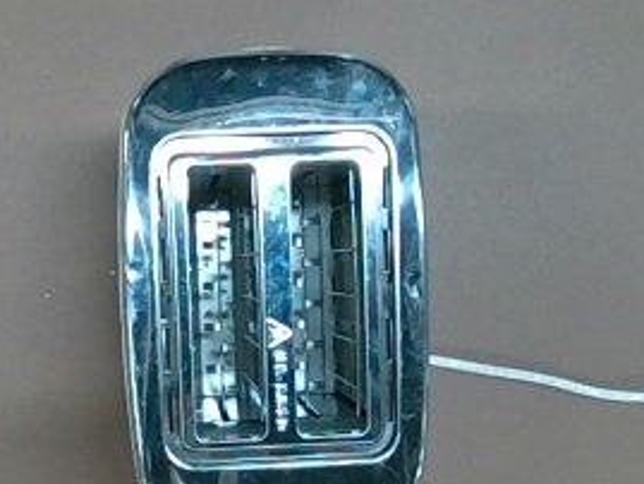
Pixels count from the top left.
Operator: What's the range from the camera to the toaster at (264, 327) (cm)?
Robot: 47.5
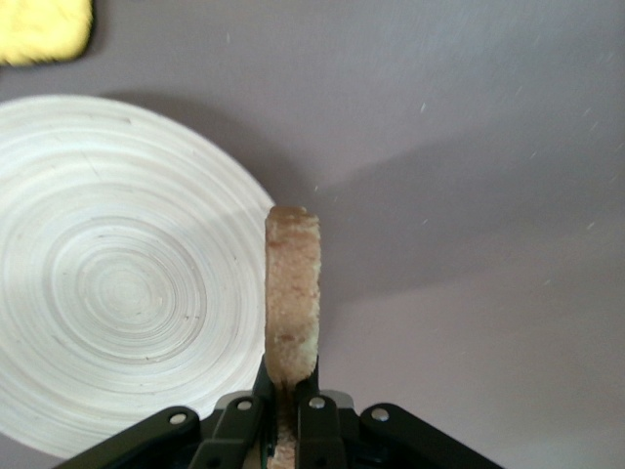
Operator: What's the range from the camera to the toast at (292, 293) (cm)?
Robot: 12.3
